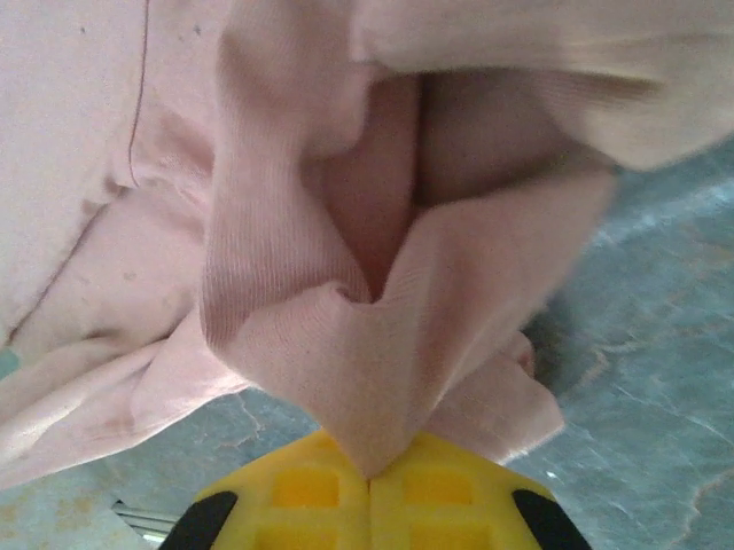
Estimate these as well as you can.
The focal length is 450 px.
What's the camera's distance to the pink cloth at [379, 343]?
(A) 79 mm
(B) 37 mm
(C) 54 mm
(A)
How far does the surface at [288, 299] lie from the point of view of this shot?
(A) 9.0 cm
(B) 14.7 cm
(A)
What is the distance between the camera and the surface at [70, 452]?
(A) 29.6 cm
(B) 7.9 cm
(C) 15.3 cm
(A)
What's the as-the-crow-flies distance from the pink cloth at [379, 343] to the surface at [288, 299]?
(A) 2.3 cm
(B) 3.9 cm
(A)
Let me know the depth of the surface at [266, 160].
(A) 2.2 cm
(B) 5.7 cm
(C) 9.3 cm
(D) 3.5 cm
(C)
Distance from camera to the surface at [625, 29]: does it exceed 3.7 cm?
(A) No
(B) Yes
(B)
